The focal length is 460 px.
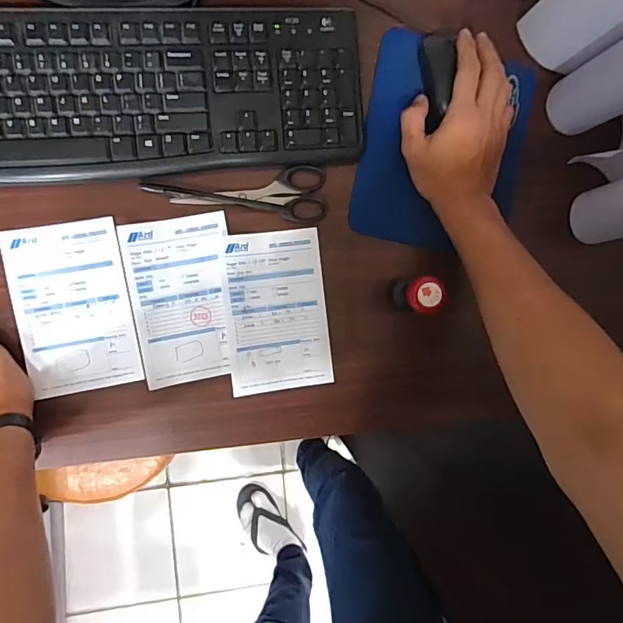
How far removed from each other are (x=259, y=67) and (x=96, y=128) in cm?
16.5

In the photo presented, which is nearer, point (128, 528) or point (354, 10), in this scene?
point (354, 10)

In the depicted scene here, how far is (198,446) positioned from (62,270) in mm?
218

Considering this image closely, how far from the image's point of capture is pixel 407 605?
0.592m

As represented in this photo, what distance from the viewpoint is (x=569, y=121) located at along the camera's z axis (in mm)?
507

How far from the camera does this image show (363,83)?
1.580ft

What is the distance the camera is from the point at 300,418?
1.587 feet

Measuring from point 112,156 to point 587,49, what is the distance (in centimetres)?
47.2

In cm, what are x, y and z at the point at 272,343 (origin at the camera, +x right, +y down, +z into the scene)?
(-4.1, 3.3, 48.4)

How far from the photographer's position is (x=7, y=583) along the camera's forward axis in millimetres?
281

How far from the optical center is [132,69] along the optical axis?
43.3cm

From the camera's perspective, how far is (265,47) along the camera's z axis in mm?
449

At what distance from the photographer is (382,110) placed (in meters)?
0.480

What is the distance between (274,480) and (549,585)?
0.774 meters

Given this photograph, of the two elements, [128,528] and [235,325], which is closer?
[235,325]

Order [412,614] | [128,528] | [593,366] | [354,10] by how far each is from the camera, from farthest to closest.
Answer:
[128,528], [412,614], [354,10], [593,366]

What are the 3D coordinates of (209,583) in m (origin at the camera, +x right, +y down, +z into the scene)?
(-0.276, 0.737, 1.258)

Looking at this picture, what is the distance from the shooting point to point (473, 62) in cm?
43.4

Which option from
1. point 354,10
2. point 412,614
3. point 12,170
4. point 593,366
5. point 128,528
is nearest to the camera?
point 593,366

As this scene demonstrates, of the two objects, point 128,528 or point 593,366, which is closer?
point 593,366

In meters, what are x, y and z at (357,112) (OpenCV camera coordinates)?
(0.046, -0.201, 0.467)

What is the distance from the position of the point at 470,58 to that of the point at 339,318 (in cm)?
27.9

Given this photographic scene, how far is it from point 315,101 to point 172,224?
0.187 meters
